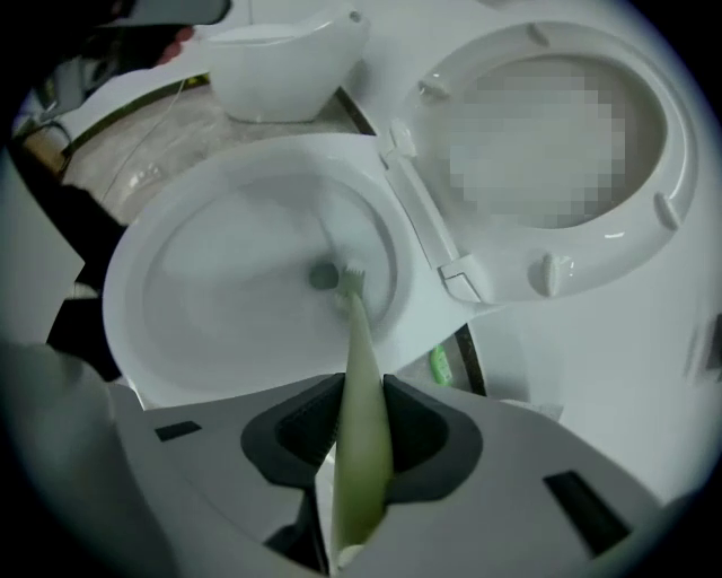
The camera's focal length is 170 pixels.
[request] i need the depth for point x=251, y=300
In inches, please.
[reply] 13.4 inches
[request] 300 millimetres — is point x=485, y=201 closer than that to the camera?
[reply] yep
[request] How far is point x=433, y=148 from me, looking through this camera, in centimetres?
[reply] 18.4 centimetres
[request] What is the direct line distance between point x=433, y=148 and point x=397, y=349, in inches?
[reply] 10.8 inches
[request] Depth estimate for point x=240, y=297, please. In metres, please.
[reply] 0.332 metres
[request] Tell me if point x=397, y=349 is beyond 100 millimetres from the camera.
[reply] yep
